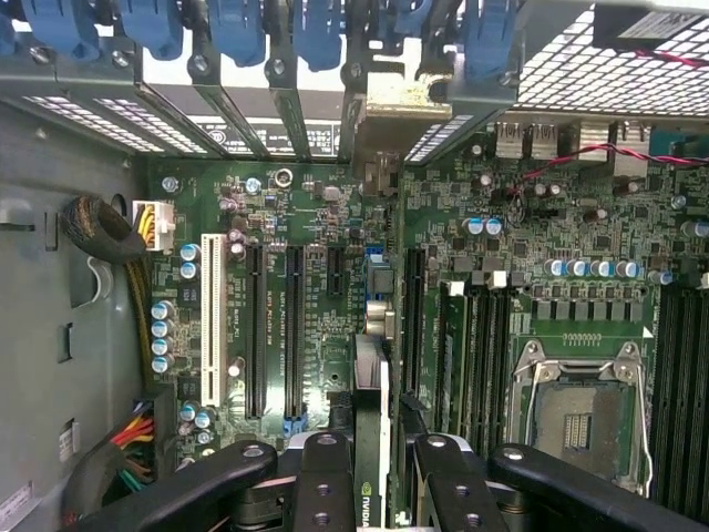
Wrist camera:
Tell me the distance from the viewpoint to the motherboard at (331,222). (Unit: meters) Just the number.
0.226

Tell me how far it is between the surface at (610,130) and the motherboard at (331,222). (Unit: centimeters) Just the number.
14.0

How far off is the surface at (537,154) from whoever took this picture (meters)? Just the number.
0.214

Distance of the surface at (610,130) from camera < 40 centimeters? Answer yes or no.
yes

